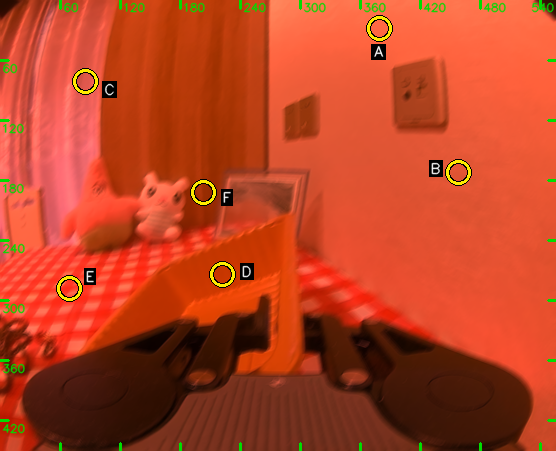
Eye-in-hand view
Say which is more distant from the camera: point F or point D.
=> Point F
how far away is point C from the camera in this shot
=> Around 41.8 inches
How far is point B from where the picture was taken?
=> Around 8.9 inches
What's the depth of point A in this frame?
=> Around 10.6 inches
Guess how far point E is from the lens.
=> Around 14.9 inches
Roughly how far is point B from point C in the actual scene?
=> Around 73.9 inches
